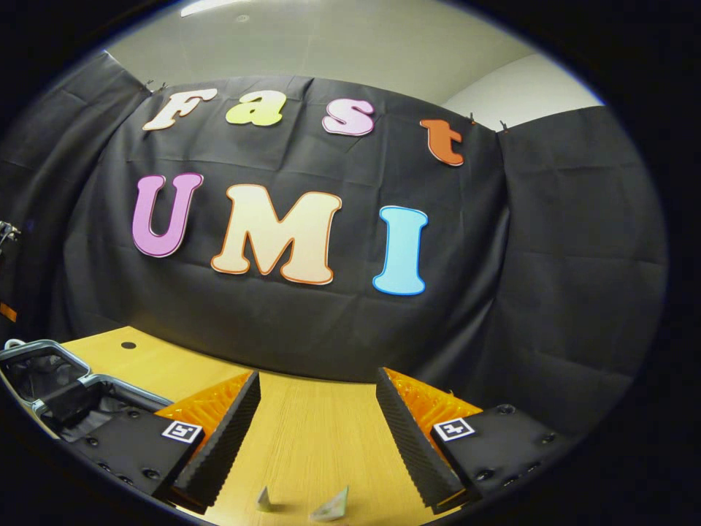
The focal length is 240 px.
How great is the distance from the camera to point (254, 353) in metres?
0.637

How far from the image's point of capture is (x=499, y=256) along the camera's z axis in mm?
825

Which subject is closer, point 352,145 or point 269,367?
point 269,367

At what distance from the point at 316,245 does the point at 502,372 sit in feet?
2.892

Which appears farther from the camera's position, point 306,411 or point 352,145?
point 352,145

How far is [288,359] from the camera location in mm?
654

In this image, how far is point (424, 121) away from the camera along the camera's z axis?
32.41 inches

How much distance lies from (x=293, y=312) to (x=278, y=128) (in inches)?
28.62

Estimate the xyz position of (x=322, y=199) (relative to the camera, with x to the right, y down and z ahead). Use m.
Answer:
(-0.084, -0.229, 0.709)

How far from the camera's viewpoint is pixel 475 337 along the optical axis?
0.803m

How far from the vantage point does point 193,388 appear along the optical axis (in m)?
0.416

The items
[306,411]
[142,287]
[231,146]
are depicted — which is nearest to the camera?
[306,411]

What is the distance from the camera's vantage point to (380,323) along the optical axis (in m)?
0.704

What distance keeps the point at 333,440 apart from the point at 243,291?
529mm

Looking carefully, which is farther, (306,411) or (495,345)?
(495,345)

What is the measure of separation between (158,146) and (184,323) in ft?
2.621

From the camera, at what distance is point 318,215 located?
701 mm

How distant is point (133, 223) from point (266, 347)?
2.243 feet

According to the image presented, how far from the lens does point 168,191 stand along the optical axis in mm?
585

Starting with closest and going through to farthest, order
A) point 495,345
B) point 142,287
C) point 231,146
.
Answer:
point 142,287 → point 231,146 → point 495,345

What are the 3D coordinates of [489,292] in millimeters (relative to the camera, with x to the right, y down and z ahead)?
(566, 128, 817)

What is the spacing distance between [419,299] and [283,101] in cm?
100.2

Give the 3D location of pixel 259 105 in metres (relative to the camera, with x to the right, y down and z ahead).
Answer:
(-0.336, -0.733, 0.688)
